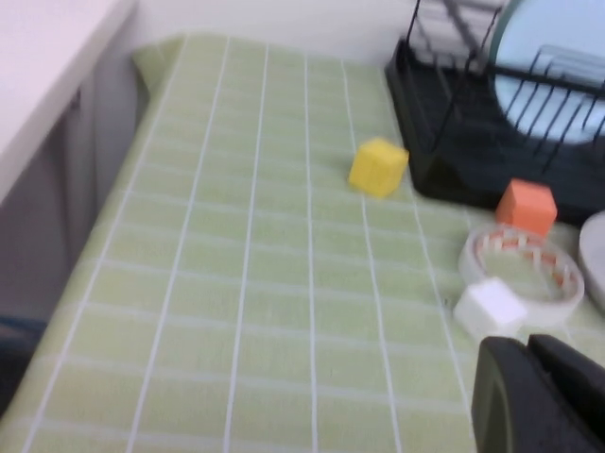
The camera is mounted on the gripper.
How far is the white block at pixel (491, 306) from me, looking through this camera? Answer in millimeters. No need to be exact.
388
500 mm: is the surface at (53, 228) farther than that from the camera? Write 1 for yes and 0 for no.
1
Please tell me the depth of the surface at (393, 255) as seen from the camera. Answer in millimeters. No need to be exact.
461
